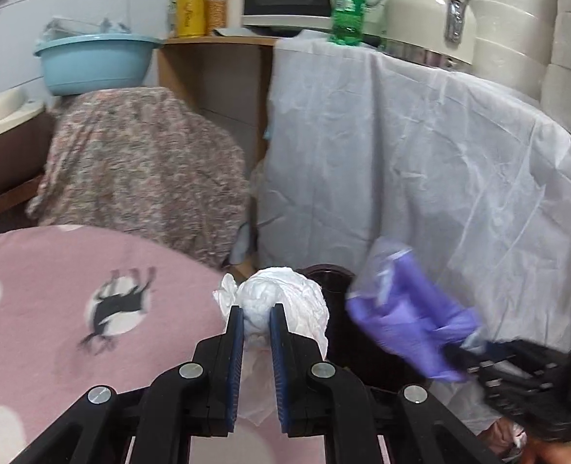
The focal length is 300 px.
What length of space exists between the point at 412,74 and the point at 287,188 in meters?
0.339

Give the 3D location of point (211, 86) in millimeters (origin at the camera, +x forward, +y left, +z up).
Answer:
(1057, 281, 578)

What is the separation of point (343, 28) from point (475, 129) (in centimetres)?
28.8

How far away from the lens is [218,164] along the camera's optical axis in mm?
824

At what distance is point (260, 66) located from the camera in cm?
81.9

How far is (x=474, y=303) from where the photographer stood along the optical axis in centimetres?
38.3

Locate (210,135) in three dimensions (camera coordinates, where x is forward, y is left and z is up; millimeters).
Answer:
(780, 205, 268)

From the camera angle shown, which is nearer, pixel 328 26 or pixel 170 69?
pixel 328 26

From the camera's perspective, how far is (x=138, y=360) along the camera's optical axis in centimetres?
21.3

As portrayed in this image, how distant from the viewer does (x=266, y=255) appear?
78.7 centimetres

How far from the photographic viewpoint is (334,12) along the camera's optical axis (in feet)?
1.420

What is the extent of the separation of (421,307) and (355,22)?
0.483 meters

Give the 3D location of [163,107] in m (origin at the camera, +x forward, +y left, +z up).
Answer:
(0.611, 0.278, 0.293)

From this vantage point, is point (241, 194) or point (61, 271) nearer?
point (61, 271)

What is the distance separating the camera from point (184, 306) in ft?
0.863

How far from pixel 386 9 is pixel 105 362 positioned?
2.010ft

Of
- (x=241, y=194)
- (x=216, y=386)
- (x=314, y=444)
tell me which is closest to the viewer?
(x=216, y=386)

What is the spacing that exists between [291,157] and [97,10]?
86.2cm

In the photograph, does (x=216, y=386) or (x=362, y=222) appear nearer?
(x=216, y=386)

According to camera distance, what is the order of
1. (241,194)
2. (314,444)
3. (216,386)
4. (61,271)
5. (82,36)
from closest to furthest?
(216,386) < (314,444) < (61,271) < (82,36) < (241,194)

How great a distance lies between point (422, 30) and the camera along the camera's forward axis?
0.345m

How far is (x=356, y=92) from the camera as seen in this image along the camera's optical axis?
0.461 meters

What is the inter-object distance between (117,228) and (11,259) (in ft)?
1.285
